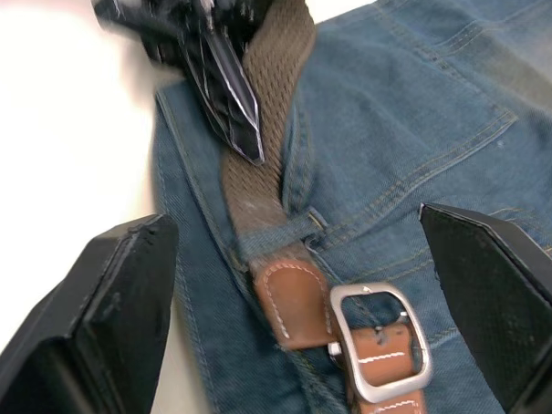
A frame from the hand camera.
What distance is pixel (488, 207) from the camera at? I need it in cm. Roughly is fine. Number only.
21
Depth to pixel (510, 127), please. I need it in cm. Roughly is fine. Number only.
24
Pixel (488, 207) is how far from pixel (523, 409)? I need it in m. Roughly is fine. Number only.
0.17
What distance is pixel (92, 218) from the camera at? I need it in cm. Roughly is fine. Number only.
17
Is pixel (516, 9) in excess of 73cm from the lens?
no
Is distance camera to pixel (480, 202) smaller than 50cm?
yes
